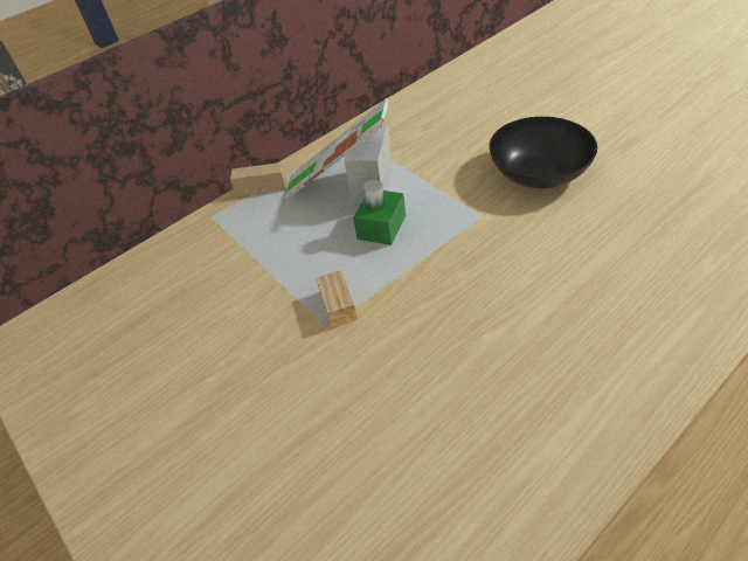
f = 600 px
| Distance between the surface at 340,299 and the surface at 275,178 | 31.1 centimeters |
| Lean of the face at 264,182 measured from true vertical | 0° |
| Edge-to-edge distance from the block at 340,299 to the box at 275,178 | 25.3 centimeters |
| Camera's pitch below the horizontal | 47° |
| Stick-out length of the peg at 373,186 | 3.7 centimeters |
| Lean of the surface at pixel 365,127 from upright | 52° |
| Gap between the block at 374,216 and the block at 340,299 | 9.3 centimeters |
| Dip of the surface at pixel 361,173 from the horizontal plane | 90° |
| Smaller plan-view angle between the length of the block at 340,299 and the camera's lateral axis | 73° |
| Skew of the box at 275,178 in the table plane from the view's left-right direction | 4° |
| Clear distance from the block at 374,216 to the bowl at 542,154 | 15.4 centimeters |
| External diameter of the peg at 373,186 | 2.8 centimeters |
